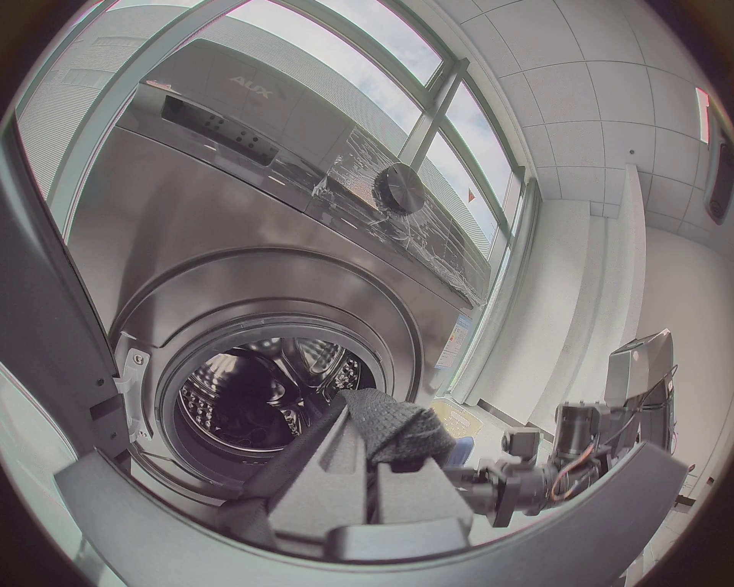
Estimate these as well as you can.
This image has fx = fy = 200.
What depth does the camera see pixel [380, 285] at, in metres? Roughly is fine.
0.24 metres
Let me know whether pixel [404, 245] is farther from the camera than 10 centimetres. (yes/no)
yes
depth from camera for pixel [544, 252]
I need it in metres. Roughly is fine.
1.86 metres
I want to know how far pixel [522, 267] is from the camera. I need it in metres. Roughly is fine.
1.97 metres
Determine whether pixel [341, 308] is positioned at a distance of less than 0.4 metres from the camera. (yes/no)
yes
